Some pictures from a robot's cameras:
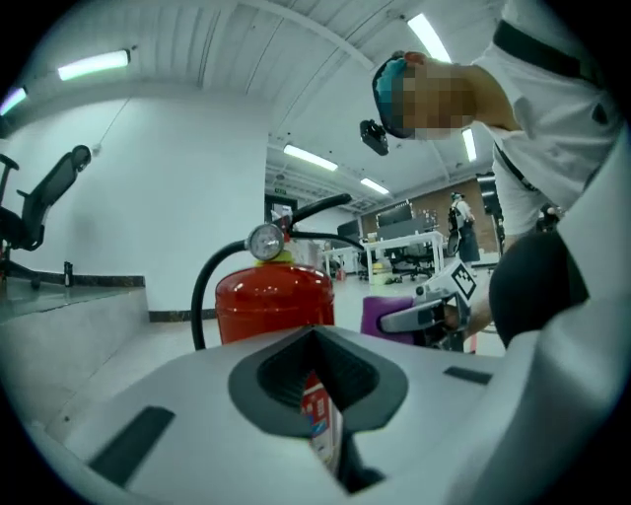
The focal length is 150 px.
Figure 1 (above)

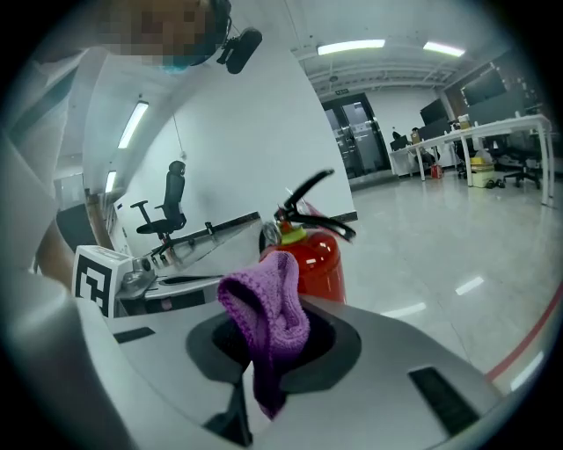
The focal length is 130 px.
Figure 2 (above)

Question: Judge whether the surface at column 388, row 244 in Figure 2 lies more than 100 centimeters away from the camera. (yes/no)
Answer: No

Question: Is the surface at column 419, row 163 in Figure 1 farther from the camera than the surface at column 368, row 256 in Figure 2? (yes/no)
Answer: Yes

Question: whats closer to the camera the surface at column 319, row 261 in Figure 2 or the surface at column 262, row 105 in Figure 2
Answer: surface at column 319, row 261 in Figure 2

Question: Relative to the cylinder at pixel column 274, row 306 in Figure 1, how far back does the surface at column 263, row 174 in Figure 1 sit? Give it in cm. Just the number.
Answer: 134

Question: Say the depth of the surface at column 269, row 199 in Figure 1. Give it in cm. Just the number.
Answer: 428

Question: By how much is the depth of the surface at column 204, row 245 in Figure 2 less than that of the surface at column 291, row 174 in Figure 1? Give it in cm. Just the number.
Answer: 230

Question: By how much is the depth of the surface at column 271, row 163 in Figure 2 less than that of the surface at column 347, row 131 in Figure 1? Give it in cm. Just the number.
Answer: 97

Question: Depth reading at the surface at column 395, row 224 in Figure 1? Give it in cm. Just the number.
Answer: 223

